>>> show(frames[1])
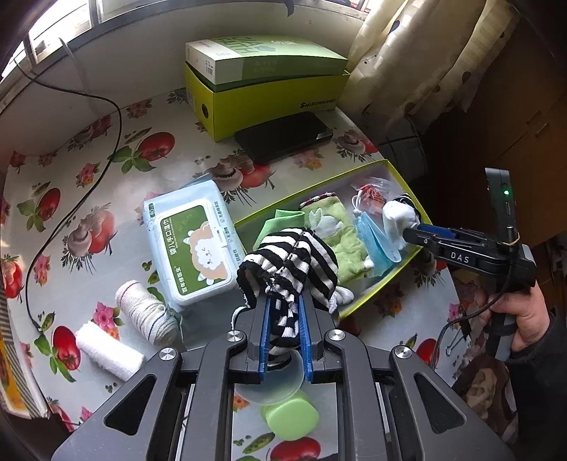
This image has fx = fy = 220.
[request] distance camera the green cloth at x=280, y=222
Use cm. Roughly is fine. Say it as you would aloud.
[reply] twenty-four centimetres
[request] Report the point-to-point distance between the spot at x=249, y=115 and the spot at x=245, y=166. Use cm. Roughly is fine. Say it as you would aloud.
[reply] nine centimetres
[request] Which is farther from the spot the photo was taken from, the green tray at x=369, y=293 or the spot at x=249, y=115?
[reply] the spot at x=249, y=115
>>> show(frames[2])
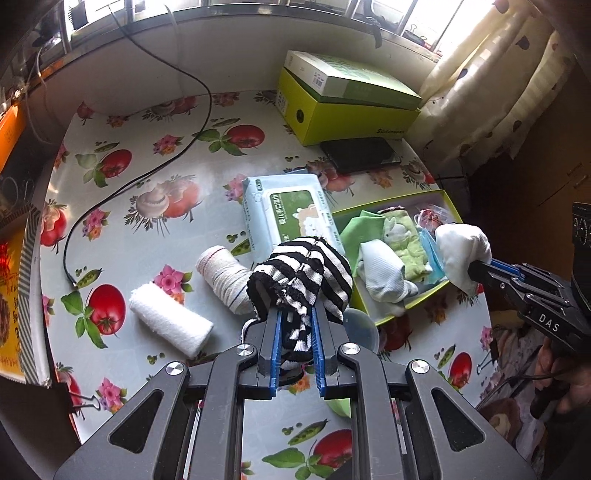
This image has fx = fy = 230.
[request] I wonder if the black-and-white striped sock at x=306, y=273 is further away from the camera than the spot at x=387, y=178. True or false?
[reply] false
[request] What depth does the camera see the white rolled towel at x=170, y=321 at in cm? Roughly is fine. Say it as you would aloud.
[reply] twenty-one centimetres
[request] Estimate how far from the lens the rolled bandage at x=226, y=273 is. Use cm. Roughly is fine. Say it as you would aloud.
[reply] twenty-three centimetres
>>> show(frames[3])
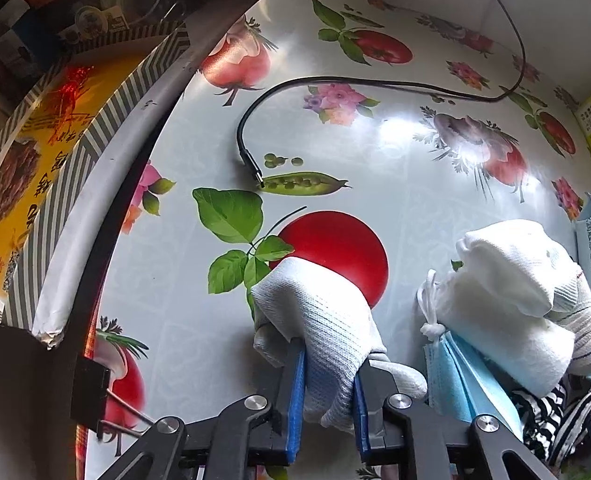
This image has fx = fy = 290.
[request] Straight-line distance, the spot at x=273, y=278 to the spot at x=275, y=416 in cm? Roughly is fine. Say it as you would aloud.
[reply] six centimetres
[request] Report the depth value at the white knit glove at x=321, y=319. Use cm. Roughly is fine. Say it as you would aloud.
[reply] eleven centimetres
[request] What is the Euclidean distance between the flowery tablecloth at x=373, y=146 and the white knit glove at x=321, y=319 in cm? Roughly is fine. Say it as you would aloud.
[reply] fourteen centimetres
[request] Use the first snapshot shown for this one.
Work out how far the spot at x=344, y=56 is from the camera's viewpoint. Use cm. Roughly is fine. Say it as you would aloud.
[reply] thirty-six centimetres
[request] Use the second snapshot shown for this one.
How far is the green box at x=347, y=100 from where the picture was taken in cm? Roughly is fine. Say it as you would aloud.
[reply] thirty centimetres
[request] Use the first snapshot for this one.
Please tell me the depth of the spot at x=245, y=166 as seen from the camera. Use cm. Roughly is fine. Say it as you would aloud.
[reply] thirty-one centimetres
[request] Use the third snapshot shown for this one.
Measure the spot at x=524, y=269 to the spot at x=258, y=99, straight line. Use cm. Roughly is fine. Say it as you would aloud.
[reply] twenty-one centimetres
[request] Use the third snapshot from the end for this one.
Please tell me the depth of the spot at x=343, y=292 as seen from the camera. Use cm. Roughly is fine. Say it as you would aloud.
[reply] twenty-one centimetres
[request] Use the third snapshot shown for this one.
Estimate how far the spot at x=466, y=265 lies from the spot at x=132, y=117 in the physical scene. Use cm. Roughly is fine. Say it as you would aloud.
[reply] twenty-nine centimetres
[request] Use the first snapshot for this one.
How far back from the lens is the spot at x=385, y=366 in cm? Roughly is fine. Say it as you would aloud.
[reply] six centimetres
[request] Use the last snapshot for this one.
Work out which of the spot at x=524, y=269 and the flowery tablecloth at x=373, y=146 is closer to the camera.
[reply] the spot at x=524, y=269
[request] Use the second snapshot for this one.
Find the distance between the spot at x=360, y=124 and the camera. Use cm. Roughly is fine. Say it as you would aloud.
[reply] thirty-seven centimetres
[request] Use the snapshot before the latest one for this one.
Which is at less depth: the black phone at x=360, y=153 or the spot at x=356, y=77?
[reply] the spot at x=356, y=77
